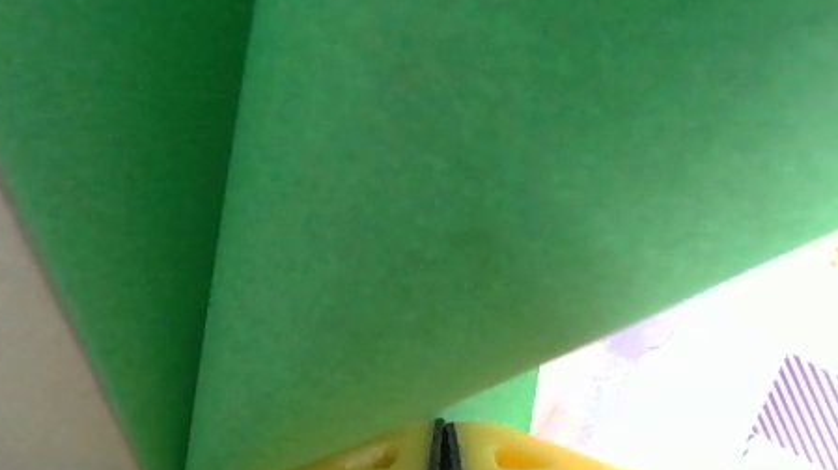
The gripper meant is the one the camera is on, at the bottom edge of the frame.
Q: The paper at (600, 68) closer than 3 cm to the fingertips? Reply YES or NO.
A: NO
